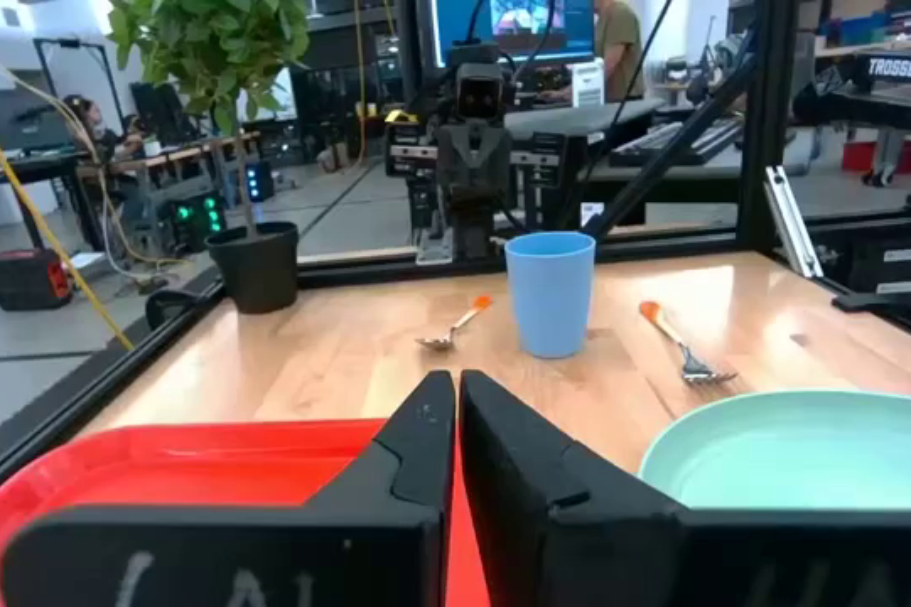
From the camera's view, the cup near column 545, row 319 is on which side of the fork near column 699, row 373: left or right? left
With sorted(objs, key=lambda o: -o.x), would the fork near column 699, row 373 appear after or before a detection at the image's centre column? before
